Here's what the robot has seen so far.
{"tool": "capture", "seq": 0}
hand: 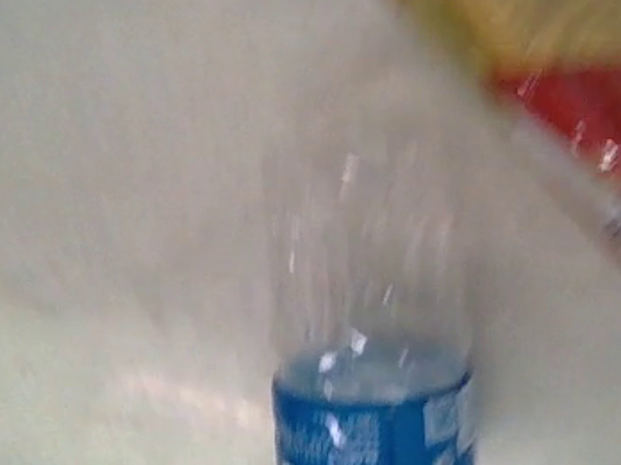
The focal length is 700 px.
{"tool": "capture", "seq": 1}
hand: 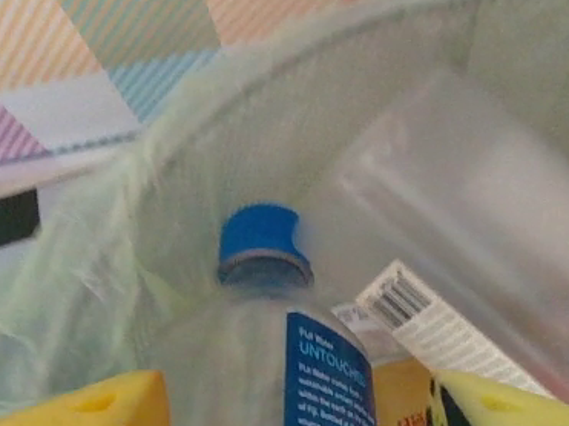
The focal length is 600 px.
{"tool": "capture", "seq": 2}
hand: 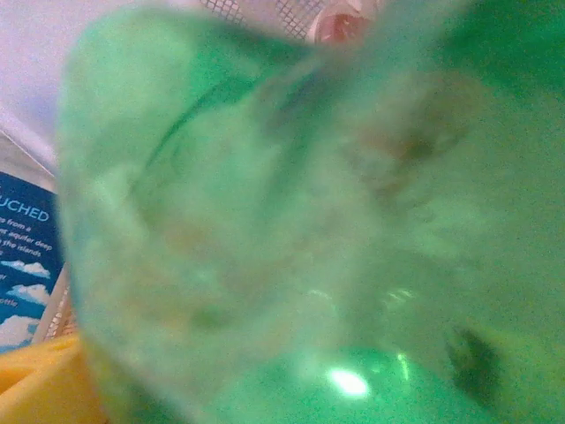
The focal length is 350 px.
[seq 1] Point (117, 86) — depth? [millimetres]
Looks like 451 mm.
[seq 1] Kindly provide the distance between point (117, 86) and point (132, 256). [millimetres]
~323 mm
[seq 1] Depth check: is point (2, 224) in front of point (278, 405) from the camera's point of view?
no
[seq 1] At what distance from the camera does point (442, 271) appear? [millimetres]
Roughly 151 mm.
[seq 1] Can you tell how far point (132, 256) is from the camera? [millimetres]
159 mm from the camera.
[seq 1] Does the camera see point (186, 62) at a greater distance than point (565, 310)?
yes
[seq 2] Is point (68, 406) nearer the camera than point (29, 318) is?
yes
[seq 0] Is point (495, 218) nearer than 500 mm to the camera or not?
yes
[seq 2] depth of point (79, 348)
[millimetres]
77 mm from the camera.
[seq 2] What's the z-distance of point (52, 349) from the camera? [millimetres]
Its depth is about 77 mm.
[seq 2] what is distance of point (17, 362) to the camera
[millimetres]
Roughly 71 mm from the viewpoint.
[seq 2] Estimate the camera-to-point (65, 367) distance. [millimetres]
About 71 mm from the camera.
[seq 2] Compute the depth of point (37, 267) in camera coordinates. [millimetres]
Its depth is about 364 mm.
